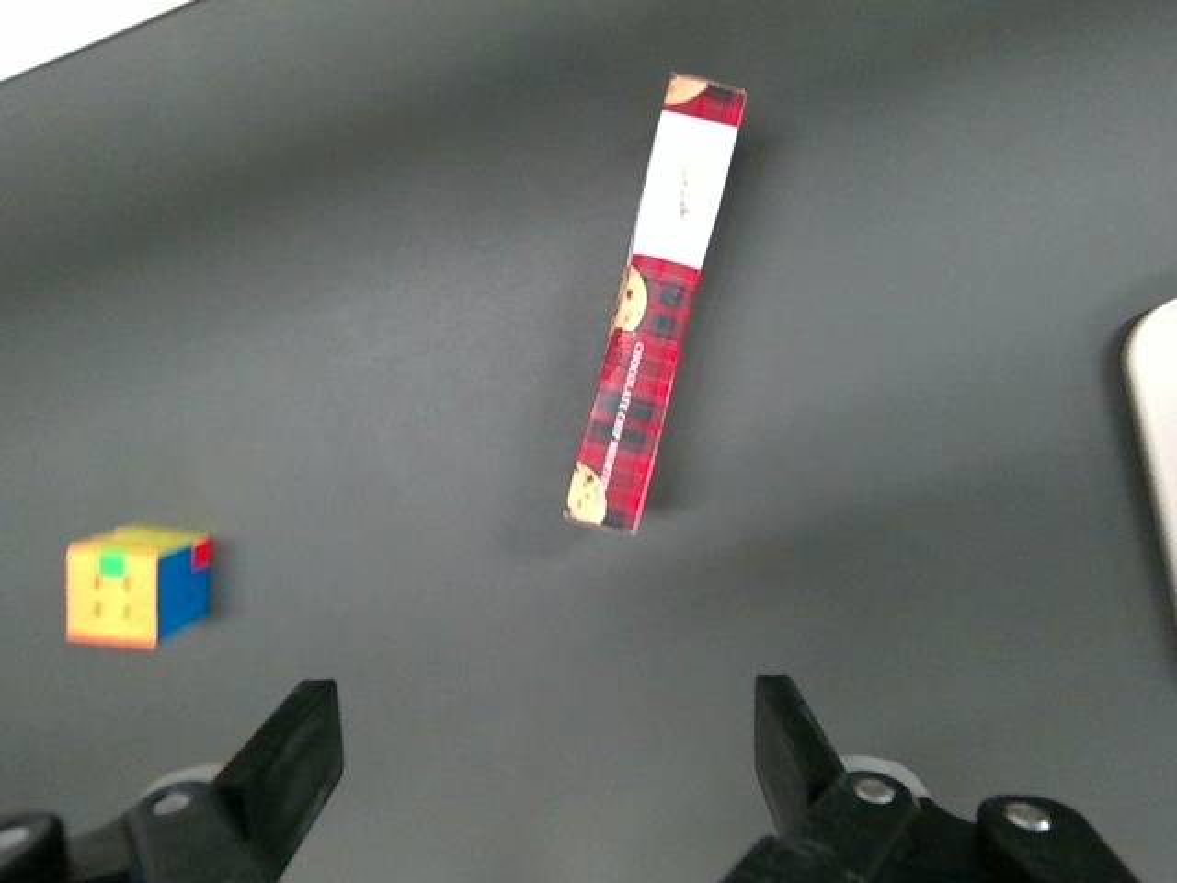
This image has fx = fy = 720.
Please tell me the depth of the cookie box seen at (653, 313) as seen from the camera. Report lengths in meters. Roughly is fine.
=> Approx. 0.37m
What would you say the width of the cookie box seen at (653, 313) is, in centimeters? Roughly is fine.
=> Approx. 4cm
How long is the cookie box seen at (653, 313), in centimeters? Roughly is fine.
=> Approx. 24cm
